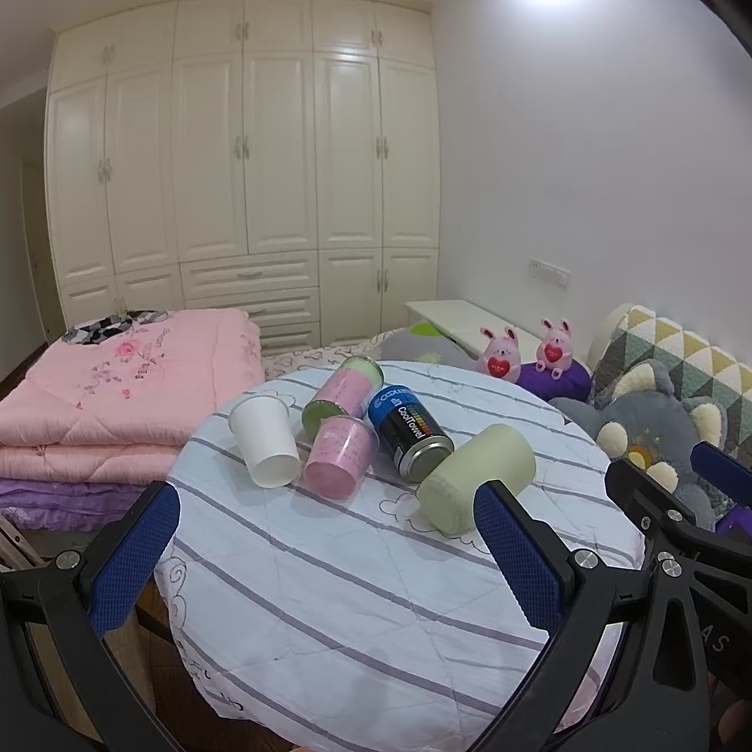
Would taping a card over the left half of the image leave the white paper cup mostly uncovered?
no

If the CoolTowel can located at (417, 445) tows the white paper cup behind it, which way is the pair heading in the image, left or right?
right

